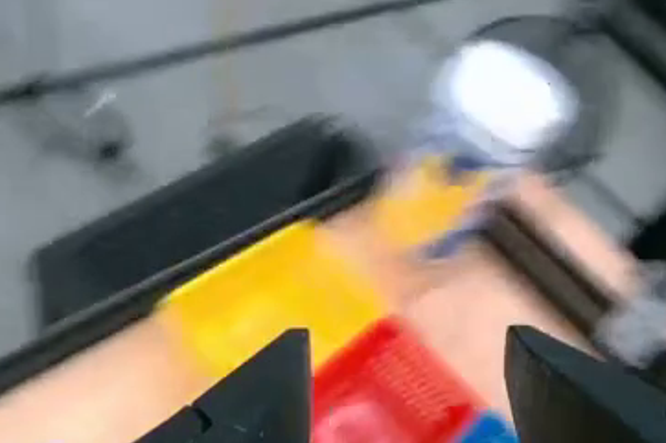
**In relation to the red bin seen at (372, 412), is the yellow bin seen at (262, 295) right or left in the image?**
Left.

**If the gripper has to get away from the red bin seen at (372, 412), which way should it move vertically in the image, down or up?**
Up.

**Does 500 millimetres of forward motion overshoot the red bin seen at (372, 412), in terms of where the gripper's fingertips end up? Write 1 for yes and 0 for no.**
1

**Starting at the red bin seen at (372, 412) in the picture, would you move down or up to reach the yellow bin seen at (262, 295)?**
Up.

